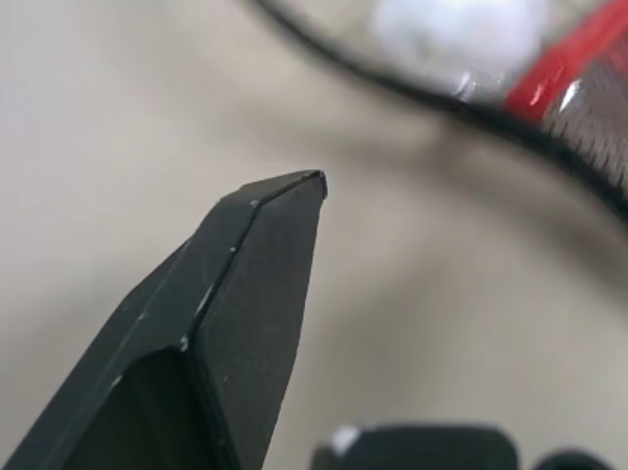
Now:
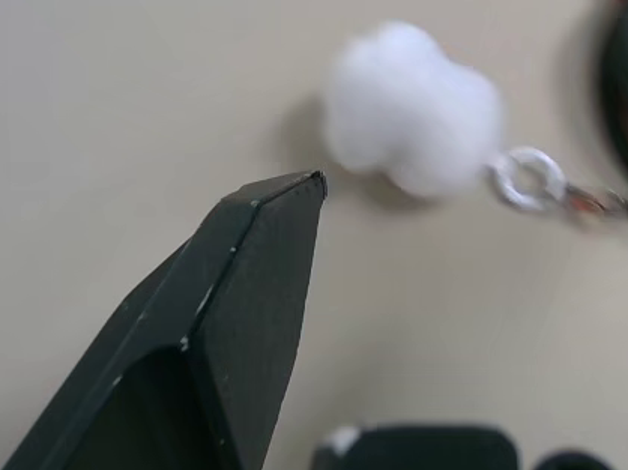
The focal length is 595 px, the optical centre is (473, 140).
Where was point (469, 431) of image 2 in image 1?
on the gripper
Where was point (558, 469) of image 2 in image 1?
on the gripper
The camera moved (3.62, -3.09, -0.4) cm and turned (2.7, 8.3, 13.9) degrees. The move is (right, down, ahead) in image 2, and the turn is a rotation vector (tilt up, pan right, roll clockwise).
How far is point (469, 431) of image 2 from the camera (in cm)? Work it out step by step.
Same point in image 1: it moves with the camera, so can't triangulate
Estimated depth ≈ 5.8 cm
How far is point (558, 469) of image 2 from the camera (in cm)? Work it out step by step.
Same point in image 1: it moves with the camera, so can't triangulate
Estimated depth ≈ 6.2 cm
